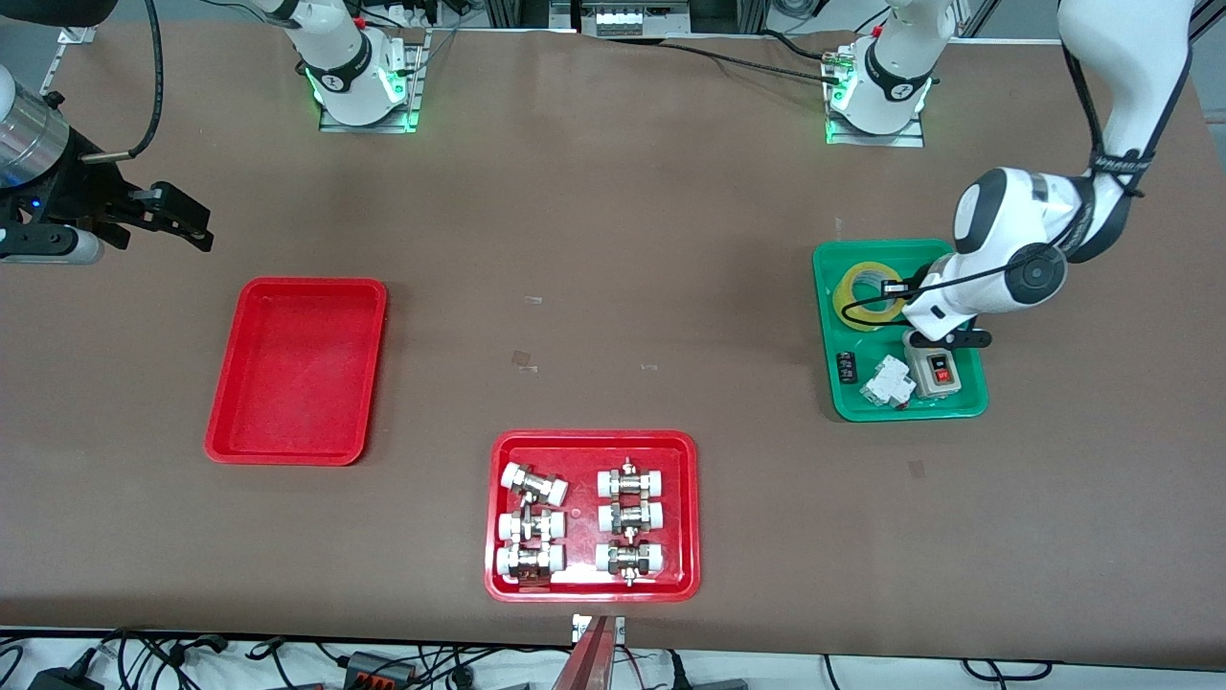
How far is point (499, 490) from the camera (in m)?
1.011
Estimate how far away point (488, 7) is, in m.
2.135
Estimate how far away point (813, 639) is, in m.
0.963
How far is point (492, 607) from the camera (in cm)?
97.3
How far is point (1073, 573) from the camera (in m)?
0.994
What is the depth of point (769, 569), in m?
0.995
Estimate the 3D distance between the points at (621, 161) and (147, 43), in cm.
106.0
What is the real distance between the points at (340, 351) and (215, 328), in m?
0.233
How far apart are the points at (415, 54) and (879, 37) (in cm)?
92.3
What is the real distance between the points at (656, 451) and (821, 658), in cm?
40.0
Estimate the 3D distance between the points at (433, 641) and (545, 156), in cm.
89.1
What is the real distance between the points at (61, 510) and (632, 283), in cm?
102.8
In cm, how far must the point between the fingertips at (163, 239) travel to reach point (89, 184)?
14.2
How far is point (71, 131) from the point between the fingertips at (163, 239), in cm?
16.3
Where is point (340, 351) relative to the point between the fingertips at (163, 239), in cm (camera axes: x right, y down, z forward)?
0.6, 12.7, 43.1
